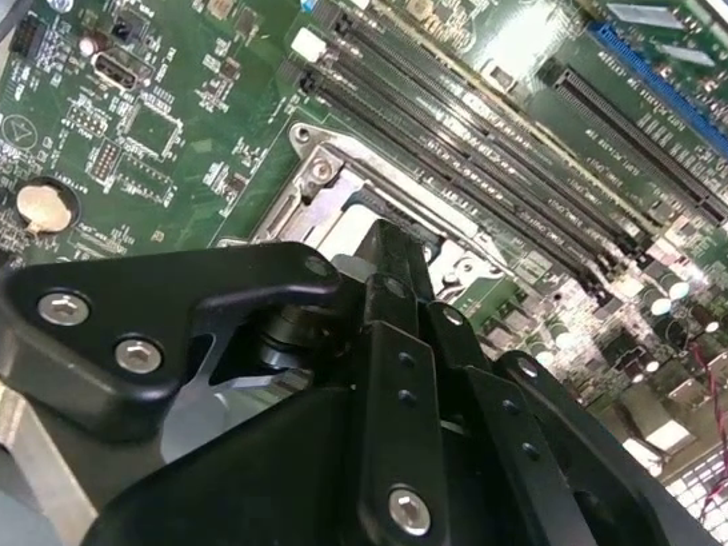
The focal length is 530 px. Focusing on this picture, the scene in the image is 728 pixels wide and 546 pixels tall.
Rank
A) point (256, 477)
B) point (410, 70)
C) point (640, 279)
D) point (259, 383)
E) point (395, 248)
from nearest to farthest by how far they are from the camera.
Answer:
point (256, 477)
point (259, 383)
point (395, 248)
point (410, 70)
point (640, 279)

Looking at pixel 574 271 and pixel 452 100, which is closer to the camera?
pixel 452 100

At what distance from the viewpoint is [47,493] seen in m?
0.066

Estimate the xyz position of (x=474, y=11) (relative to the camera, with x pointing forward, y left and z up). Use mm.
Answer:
(174, -36, 86)

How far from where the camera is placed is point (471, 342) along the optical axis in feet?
0.389

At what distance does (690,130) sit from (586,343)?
0.099 m

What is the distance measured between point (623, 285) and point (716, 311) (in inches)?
2.49

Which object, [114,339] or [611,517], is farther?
[611,517]

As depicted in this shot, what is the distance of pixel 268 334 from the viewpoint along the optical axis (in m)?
0.107

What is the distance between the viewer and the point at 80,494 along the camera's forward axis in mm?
61

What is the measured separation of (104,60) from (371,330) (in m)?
0.135

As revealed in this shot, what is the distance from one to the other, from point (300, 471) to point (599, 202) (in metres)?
0.177

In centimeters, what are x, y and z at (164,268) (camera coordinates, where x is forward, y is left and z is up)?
(8.8, 3.4, 0.1)

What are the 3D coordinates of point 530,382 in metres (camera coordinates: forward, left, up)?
(0.113, -0.035, -0.023)

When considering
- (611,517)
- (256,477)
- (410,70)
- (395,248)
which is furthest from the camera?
(410,70)

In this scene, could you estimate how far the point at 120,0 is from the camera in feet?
0.559

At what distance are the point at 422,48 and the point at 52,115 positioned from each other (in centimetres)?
13.4

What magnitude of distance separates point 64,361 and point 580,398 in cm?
23.8

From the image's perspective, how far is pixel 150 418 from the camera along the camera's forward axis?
2.69 inches

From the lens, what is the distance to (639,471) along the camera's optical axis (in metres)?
0.097

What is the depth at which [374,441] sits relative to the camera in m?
0.071

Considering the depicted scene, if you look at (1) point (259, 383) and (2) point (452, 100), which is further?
(2) point (452, 100)

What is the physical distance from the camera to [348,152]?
0.194 meters
